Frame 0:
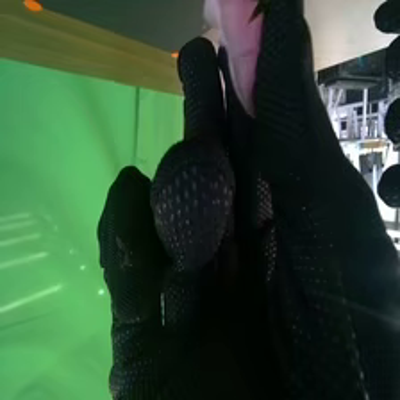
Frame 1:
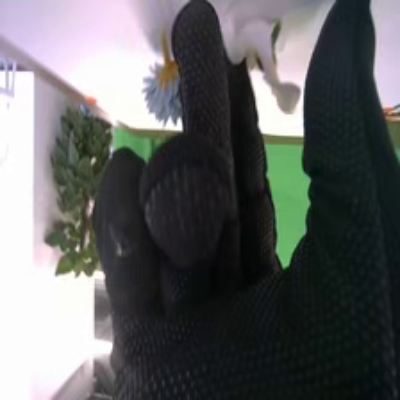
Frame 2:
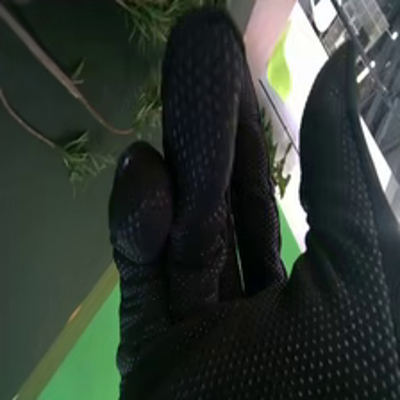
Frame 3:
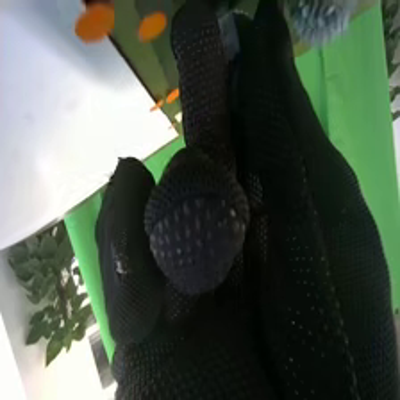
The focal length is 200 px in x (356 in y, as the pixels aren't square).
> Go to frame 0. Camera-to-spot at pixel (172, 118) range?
I'd estimate 1.233m.
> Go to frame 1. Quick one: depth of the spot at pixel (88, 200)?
Close to 2.002m.
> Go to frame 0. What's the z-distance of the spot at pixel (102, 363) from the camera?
That's 1.003m.
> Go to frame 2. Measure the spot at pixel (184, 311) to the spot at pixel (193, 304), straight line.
Best guess: 0.003m.
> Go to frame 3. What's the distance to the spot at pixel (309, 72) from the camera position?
1.064m, roughly.
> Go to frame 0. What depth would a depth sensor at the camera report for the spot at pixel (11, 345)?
It's 0.744m away.
